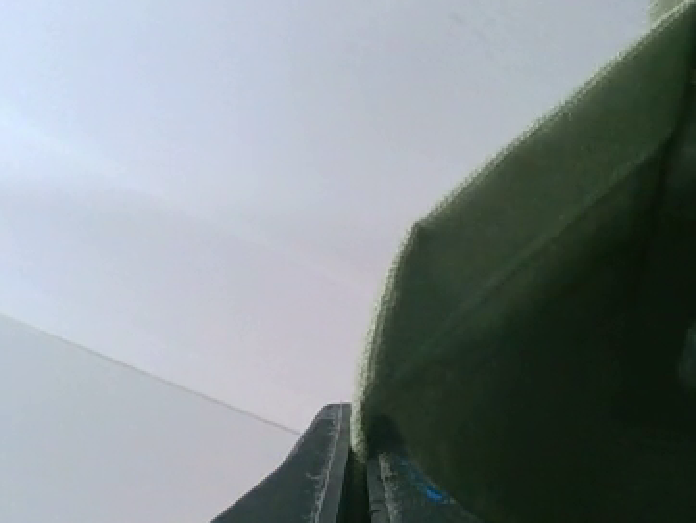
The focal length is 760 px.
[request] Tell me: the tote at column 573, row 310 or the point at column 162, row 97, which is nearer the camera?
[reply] tote at column 573, row 310
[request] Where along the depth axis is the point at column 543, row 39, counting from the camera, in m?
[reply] 0.475
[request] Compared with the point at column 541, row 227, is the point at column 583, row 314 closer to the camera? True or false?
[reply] False.
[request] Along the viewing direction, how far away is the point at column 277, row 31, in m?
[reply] 0.488
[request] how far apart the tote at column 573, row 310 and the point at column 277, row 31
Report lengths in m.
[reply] 0.364
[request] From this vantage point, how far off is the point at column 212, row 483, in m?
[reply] 0.730
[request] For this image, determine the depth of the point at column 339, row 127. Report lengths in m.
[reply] 0.534
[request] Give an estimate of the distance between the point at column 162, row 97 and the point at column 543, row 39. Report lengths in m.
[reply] 0.254
